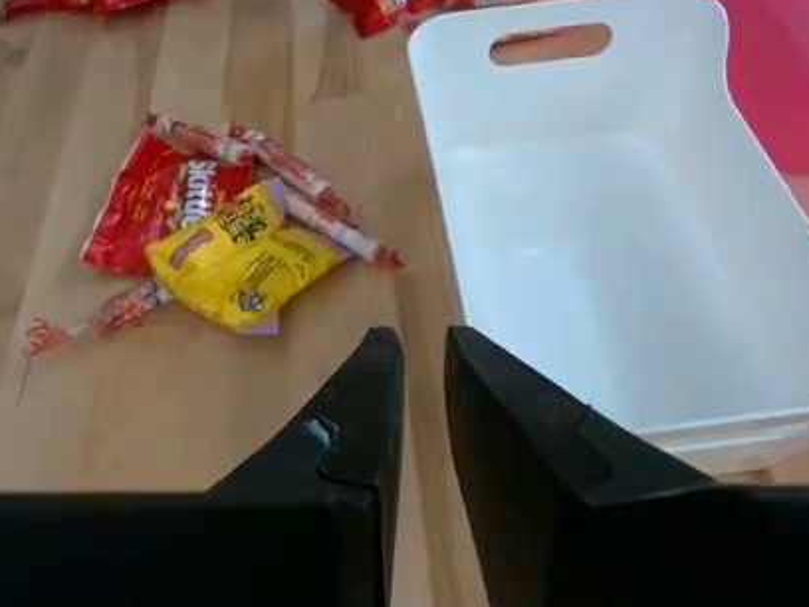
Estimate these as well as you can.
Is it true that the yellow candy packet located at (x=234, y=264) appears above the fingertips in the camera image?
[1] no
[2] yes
2
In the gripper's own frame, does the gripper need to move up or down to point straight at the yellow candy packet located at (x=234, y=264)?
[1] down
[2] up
1
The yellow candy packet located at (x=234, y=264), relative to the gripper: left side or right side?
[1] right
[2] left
2
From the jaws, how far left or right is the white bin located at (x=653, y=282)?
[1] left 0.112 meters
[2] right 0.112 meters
2
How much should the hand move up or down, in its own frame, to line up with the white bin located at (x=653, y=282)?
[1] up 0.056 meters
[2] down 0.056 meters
2
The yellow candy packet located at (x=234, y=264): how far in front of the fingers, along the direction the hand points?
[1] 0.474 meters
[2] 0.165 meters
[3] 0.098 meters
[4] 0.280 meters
2
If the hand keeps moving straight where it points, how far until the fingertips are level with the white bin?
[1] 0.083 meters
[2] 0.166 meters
2
